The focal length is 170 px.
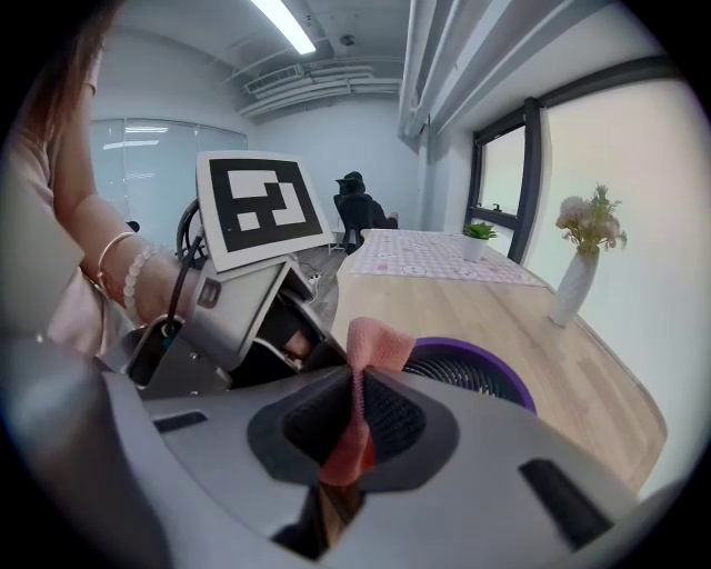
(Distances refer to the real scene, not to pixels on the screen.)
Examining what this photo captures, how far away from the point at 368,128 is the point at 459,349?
10.805 feet

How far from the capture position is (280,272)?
0.095 metres

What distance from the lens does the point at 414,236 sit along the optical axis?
3.236 feet

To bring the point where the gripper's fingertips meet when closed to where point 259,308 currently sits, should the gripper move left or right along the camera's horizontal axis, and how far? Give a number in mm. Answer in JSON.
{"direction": "left", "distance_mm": 52}

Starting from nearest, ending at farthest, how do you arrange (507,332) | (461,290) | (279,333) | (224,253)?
(224,253) → (279,333) → (507,332) → (461,290)

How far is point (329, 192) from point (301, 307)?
3.193 m

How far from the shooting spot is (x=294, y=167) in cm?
10.4

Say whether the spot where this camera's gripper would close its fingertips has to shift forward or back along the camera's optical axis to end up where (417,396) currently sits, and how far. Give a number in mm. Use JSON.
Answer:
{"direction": "back", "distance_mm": 55}

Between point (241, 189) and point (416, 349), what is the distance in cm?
19.3

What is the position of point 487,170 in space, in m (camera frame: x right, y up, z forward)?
(1.322, 1.186, 1.291)

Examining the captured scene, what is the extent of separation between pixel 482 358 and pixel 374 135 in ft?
10.639

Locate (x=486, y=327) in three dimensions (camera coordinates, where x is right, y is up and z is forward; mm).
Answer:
(256, -87, 289)

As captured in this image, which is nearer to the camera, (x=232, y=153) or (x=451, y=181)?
(x=232, y=153)

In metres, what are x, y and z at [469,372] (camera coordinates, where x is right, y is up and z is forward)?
(0.111, -0.090, 0.141)

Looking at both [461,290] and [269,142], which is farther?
[269,142]

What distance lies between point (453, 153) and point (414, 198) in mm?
1125

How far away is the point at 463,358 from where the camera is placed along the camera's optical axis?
0.485 ft

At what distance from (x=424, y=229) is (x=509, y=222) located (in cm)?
155.8

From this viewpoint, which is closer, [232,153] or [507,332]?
[232,153]

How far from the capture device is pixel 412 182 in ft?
8.036

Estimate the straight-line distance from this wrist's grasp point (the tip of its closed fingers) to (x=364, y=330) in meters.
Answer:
0.029

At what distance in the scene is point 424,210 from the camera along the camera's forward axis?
2400 mm

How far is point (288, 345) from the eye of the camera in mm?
109

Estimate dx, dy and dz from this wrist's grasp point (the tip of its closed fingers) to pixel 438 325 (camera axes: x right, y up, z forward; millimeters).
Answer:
(160, -26, 200)

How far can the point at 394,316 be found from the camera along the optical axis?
33.5 centimetres

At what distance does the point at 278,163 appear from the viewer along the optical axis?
97 mm

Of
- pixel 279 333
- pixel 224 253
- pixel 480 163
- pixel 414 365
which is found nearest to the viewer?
pixel 224 253
